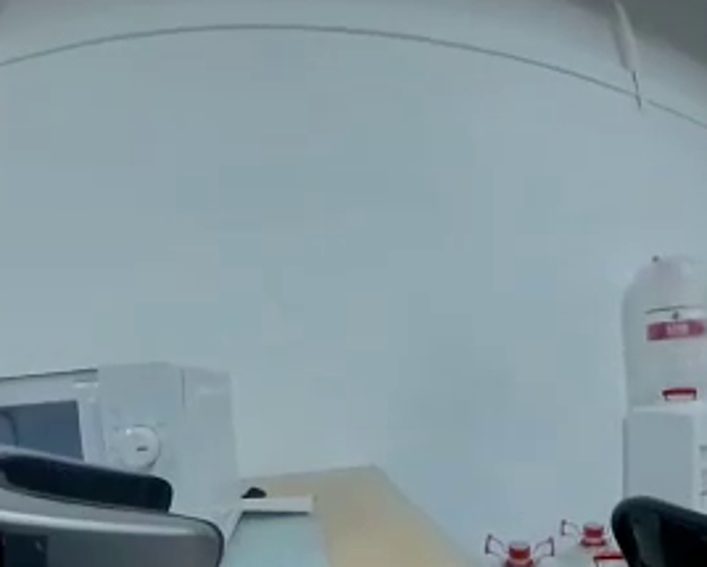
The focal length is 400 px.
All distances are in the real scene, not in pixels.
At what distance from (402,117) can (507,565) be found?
1315 millimetres

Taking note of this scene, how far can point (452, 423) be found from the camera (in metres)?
1.009

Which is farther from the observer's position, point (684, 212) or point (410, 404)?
point (684, 212)

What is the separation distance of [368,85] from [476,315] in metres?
0.780

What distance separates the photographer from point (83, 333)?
0.980 metres

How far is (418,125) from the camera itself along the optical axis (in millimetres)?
1225

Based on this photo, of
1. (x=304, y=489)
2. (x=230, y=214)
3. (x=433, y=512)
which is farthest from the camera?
(x=230, y=214)

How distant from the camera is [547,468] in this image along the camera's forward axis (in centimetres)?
100.1

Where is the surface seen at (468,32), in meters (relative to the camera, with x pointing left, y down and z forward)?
(-0.371, -0.922, 1.358)

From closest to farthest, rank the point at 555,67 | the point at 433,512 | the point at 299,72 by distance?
the point at 433,512, the point at 299,72, the point at 555,67

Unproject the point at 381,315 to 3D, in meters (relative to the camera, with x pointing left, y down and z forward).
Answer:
(-0.072, 0.083, 1.066)

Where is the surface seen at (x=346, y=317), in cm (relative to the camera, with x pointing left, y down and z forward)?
(1.9, 8.8, 105.6)

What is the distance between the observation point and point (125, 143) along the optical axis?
1.113 metres

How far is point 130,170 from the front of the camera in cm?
109.7

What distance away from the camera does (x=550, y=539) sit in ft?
2.687

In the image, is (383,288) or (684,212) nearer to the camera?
(383,288)

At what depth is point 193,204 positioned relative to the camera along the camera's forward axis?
3.579 feet

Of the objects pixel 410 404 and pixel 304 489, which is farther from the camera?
pixel 410 404

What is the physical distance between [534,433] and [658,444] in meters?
0.397

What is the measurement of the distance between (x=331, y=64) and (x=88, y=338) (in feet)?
3.409

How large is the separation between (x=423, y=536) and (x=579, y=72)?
170.6cm

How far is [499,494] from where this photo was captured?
3.175ft

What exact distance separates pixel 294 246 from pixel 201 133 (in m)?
0.434
